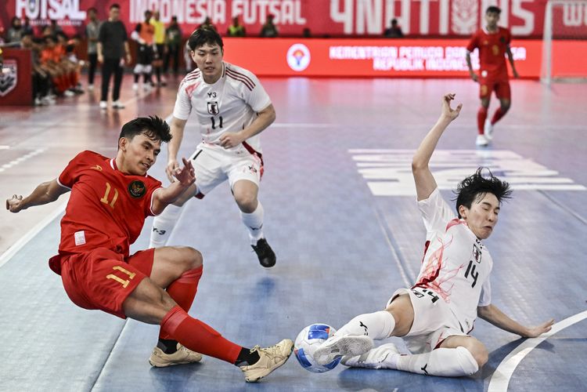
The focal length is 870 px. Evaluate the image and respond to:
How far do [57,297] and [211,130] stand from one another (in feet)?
6.29

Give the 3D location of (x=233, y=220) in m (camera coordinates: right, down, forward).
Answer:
(-0.60, 0.25, 8.80)

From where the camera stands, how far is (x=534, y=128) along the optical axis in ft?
52.5

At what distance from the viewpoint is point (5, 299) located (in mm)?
6125

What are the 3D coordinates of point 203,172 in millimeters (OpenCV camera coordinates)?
(-740, -189, 7145)

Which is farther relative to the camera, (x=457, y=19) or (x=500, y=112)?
(x=457, y=19)

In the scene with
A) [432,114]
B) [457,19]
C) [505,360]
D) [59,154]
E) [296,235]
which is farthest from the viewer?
[457,19]

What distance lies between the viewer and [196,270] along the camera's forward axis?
495cm

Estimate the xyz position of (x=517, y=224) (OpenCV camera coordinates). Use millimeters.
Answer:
(2207, 281, 8594)

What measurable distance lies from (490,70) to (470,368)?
9.95m

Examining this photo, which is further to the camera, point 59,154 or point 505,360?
point 59,154

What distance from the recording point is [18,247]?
24.8ft

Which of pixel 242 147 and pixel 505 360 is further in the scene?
pixel 242 147

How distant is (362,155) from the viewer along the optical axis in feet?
42.2

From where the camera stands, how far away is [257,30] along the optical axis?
107ft

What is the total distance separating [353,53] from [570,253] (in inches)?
905

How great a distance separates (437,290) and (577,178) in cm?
668

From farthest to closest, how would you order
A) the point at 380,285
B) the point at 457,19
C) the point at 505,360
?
the point at 457,19 > the point at 380,285 > the point at 505,360

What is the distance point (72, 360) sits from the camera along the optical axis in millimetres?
5082

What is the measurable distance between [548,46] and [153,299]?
2482 cm

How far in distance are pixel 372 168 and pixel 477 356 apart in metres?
7.14

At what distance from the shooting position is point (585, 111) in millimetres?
19062

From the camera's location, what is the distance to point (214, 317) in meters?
5.87
